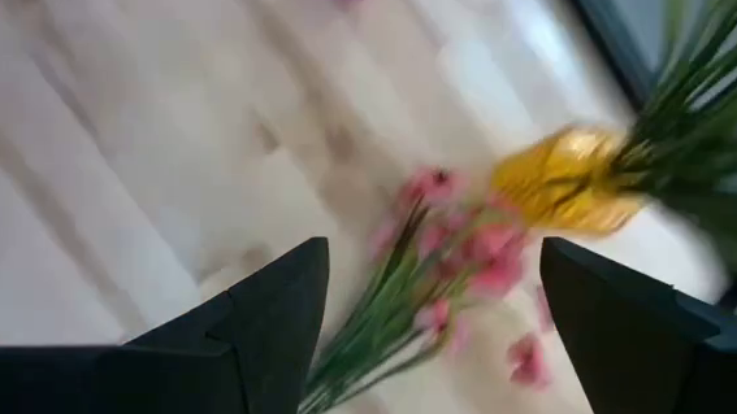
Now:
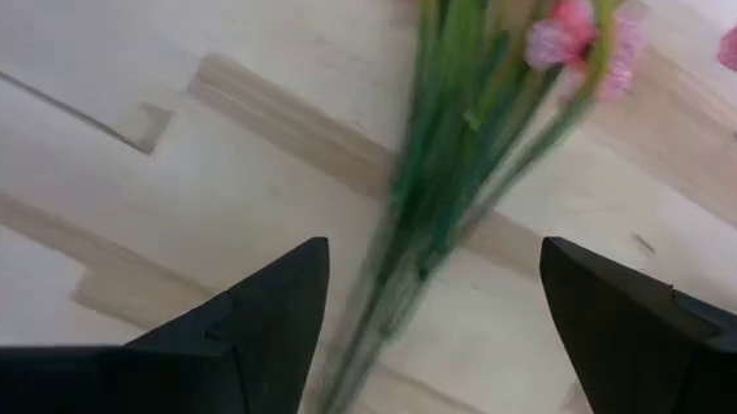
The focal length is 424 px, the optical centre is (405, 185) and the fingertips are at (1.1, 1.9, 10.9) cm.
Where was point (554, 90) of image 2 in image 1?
[421, 337]
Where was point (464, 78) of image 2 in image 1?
[381, 316]
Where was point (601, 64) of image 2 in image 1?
[447, 336]
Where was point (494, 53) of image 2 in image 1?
[399, 309]
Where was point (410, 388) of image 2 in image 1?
out of view
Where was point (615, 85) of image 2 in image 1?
[451, 349]
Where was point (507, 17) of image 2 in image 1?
[412, 295]
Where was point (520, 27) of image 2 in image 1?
[416, 303]
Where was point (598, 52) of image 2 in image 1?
[447, 330]
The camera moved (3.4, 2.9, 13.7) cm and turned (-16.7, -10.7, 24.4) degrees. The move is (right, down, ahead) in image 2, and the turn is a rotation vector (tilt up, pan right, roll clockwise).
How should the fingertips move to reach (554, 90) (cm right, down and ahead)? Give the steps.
In image 1: (421, 337)
Lens distortion: small
Without the rotation = (421, 337) rotated by (16.7, 10.7, -24.4) degrees = (532, 177)
Parallax in y = 177 - 90 = 87 px
Pixels from centre = 177 - 185 = -8 px
Depth = (focal length * move down - pixels from centre * move ahead) / parallax = (424 * 2.9 - (-8) * 13.7) / 87 = (1229.6 - (-109.6)) / 87 = 1339.2 / 87 = 15.4 cm
Right of the camera = (x - centre x) * depth / focal length = (554 - 405) * 15.4 / 424 = 5.4 cm
Down from the camera = (y - centre y) * depth / focal length = (90 - 185) * 15.4 / 424 = -3.5 cm
From the fingertips = (right, down, depth) - fingertips = (5.4, -3.5, 15.4) - (1.1, 1.9, 10.9) = (4.3, -5.4, 4.5) cm
Between the fingers? no
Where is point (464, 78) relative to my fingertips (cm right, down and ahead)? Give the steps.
In image 1: (381, 316)
Lens distortion: small
Without the rotation = (381, 316) rotated by (16.7, 10.7, -24.4) degrees = (487, 174)
Parallax in y = 174 - 78 = 96 px
Pixels from centre = 174 - 185 = -11 px
Depth = (focal length * move down - pixels from centre * move ahead) / parallax = (424 * 2.9 - (-11) * 13.7) / 96 = (1229.6 - (-150.7)) / 96 = 1380.3 / 96 = 14.4 cm
Right of the camera = (x - centre x) * depth / focal length = (464 - 405) * 14.4 / 424 = 2.0 cm
Down from the camera = (y - centre y) * depth / focal length = (78 - 185) * 14.4 / 424 = -3.6 cm
From the fingertips = (right, down, depth) - fingertips = (2.0, -3.6, 14.4) - (1.1, 1.9, 10.9) = (0.9, -5.5, 3.5) cm
Between the fingers? no
